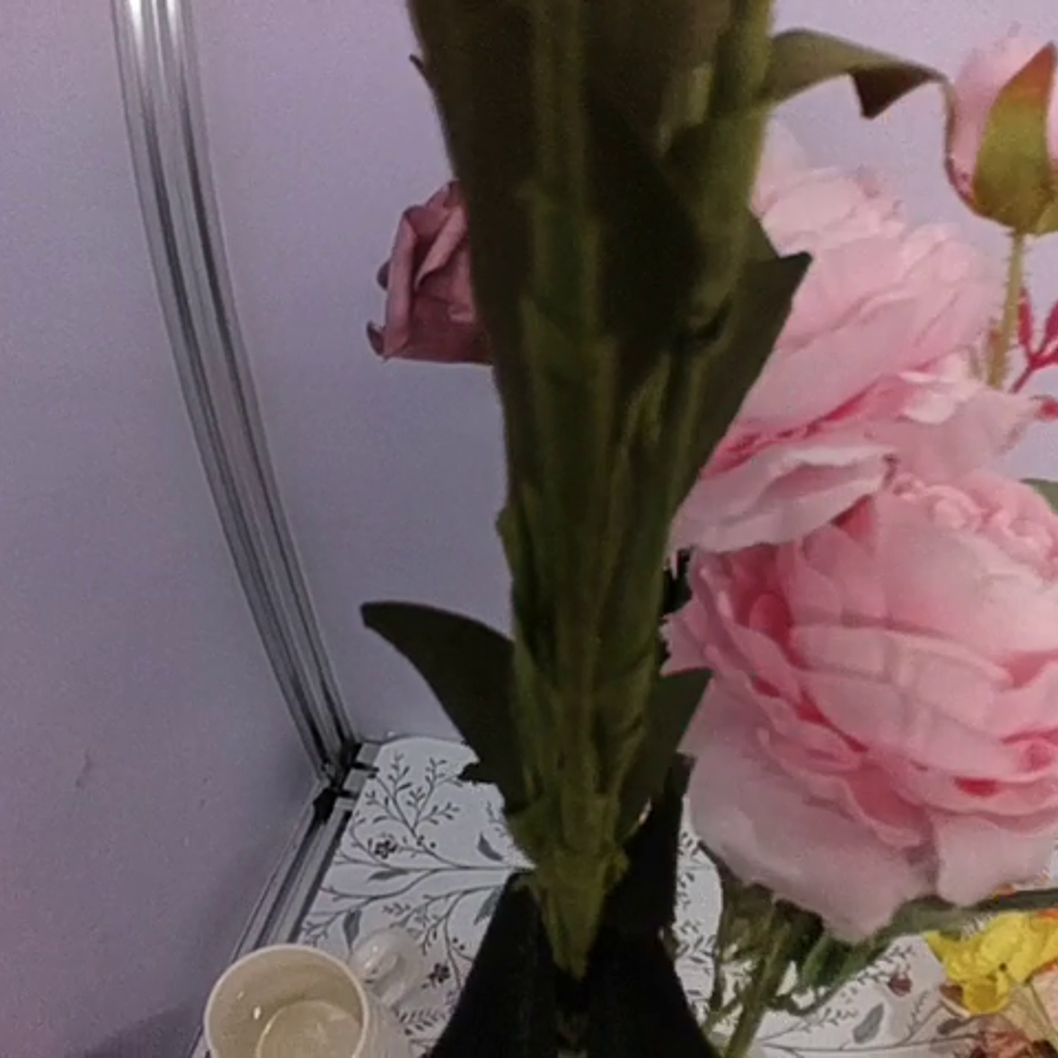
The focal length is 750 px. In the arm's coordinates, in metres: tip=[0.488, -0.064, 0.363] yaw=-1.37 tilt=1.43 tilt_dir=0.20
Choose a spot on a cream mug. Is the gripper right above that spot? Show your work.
Cream mug: pixel (289, 1001)
Where the gripper would land: (570, 900)
Error right in the image ≈ -0.160 m
Error up in the image ≈ 0.091 m (as if seen from straight overhead; perspective puts the point's pixel below the landing spot)
Image right, in the arm's axes = (cos(yaw), sin(yaw)) = (cos(-1.37), sin(-1.37)) = (0.199, -0.980)
Image up, in the arm's axes = (-sin(yaw), cos(yaw)) = (0.980, 0.199)
Move = error right × image right + error up × image up = -0.160 × (0.199, -0.980) + 0.091 × (0.980, 0.199) = (0.057, 0.175) m
New position = tip + move = (0.488, -0.064) + (0.057, 0.175) = (0.545, 0.111) m
Length of the move = √(0.057² + 0.175²) = 0.184 m
Lined up (within 0.02 m)? 0.184 ≥ 0.02, so no
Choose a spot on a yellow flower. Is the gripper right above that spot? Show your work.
Yellow flower: pixel (995, 959)
Where the gripper would land: (570, 900)
Error right in the image ≈ 0.214 m
Error up in the image ≈ 0.072 m (as if seen from straight overhead; perspective puts the point's pixel below the landing spot)
Image right, in the arm's axes = (cos(yaw), sin(yaw)) = (cos(-1.37), sin(-1.37)) = (0.199, -0.980)
Image up, in the arm's axes = (-sin(yaw), cos(yaw)) = (0.980, 0.199)
Move = error right × image right + error up × image up = 0.214 × (0.199, -0.980) + 0.072 × (0.980, 0.199) = (0.113, -0.195) m
New position = tip + move = (0.488, -0.064) + (0.113, -0.195) = (0.601, -0.259) m
Length of the move = √(0.113² + (-0.195)²) = 0.225 m
Lined up (within 0.02 m)? 0.225 ≥ 0.02, so no
